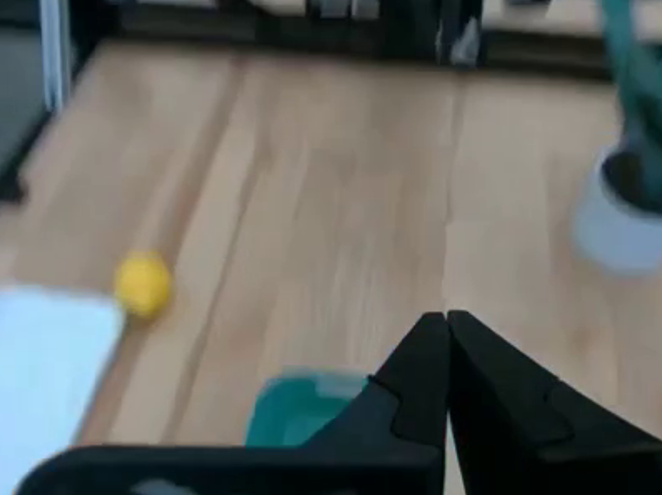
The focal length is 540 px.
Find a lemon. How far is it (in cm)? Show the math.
Position in the image: (142, 274)
Endpoints: (122, 262), (164, 305)
Apparent size = sqrt((164 - 122)^2 + (305 - 262)^2) = 60 px
Physical size ≈ 4.6 cm
Distance = focal length * physical size / apparent size = 540 * 4.6 / 60 = 41.4 cm
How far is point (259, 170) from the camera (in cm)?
53.0
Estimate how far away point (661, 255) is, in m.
0.452
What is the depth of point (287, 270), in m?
0.468
